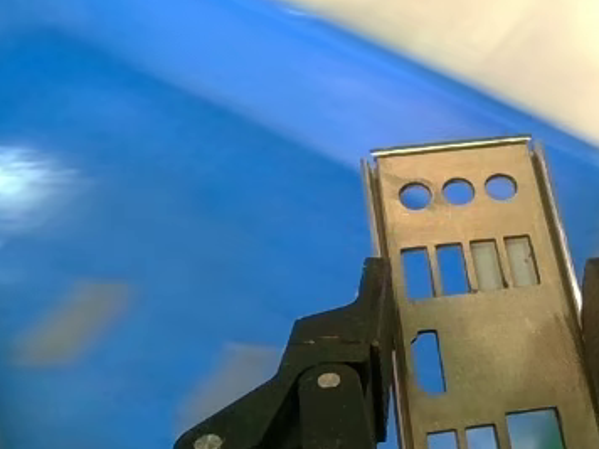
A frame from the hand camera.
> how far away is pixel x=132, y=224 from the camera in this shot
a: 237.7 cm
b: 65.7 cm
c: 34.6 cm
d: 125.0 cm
c: 34.6 cm
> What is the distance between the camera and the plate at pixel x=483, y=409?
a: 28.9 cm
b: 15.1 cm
b: 15.1 cm
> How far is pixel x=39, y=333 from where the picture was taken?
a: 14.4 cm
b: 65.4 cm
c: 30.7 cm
c: 30.7 cm
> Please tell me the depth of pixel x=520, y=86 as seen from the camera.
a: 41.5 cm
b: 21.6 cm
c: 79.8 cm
a: 41.5 cm
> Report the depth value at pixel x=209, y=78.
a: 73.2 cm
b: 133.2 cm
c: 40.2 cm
c: 40.2 cm
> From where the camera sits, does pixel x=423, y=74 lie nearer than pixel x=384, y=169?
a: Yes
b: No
b: No
